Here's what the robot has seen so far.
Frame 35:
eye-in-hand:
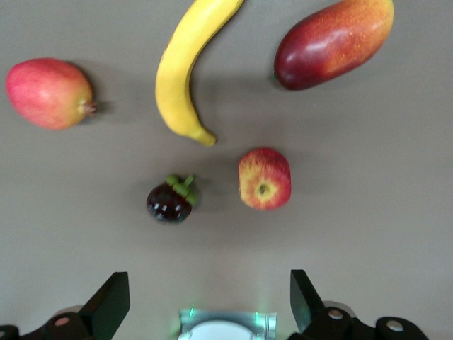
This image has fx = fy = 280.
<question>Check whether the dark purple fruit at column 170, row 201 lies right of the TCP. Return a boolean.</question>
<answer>false</answer>
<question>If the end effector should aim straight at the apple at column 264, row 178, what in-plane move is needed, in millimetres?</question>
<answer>right 51 and up 42</answer>
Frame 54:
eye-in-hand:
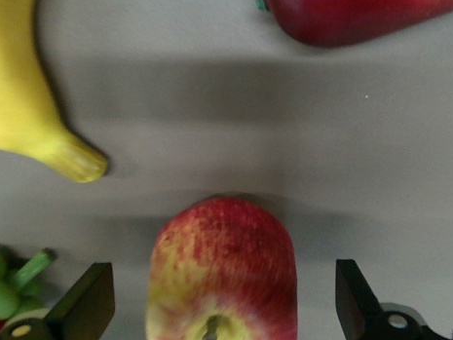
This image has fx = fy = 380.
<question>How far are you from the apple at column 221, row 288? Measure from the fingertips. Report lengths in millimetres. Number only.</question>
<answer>23</answer>
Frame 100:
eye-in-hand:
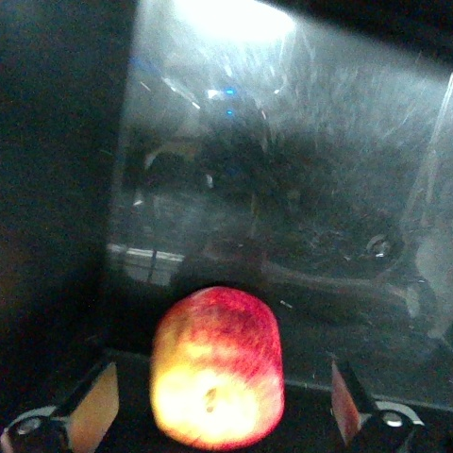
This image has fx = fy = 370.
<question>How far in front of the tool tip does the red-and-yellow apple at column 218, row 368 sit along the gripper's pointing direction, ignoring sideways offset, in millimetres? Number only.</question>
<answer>5</answer>
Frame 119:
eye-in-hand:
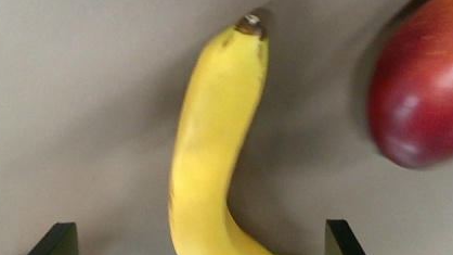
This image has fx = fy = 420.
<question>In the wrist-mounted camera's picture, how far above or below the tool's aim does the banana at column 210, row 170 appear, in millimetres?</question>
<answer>up 8</answer>
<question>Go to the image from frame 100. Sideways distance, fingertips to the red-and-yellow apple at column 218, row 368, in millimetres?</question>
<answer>left 4</answer>
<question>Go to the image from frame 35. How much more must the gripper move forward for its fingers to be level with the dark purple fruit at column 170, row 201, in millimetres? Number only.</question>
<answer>198</answer>
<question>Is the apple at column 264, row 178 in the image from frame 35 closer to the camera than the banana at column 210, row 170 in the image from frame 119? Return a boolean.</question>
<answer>false</answer>
